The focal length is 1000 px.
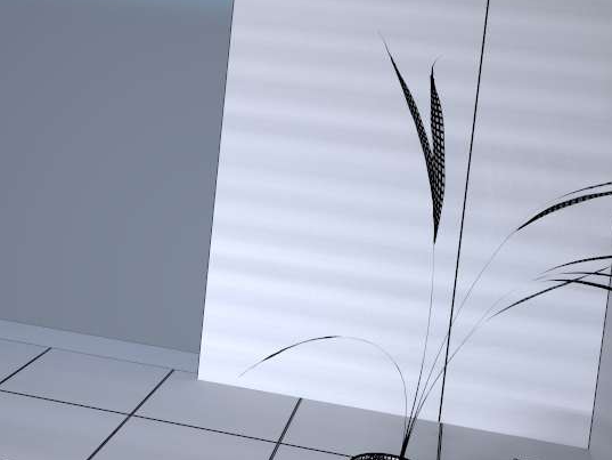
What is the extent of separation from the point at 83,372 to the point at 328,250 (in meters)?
1.21

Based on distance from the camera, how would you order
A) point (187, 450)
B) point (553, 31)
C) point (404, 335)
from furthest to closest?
point (404, 335)
point (553, 31)
point (187, 450)

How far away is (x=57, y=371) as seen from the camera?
4.45 metres

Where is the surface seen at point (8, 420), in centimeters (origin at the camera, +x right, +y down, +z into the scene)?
(-114, 72, 387)

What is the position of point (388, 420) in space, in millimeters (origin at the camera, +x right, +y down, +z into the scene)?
(339, 789, 4369)

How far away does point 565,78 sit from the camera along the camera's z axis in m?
4.09

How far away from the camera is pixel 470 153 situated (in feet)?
13.8

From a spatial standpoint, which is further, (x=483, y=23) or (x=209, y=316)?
(x=209, y=316)

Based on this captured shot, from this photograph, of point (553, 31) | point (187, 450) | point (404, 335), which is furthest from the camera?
point (404, 335)

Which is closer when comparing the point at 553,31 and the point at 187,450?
the point at 187,450

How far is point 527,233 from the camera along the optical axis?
4224 millimetres

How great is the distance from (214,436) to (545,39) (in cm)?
205

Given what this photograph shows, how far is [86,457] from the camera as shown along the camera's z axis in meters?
3.65

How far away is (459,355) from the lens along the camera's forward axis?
4357 mm

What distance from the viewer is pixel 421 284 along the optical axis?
433cm

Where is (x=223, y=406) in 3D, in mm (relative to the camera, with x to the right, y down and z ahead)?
(-346, 729, 4284)

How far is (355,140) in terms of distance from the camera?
14.0 feet

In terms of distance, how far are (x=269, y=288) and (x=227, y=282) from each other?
0.19 metres

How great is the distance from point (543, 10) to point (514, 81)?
305mm

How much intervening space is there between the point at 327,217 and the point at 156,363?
3.60ft

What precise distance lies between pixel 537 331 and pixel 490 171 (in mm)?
684

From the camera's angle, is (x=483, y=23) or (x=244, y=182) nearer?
(x=483, y=23)

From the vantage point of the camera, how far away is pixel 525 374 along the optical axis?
4.33 meters
